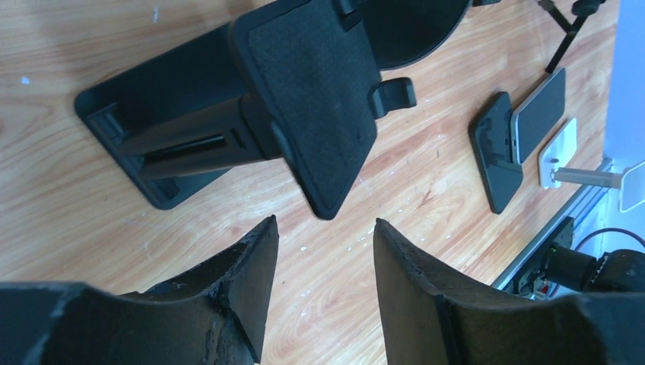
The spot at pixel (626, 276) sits 45.3 cm from the camera.
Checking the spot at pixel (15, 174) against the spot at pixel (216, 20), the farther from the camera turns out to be the spot at pixel (216, 20).
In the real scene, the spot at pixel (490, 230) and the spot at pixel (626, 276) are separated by 21.6 cm, point to point.
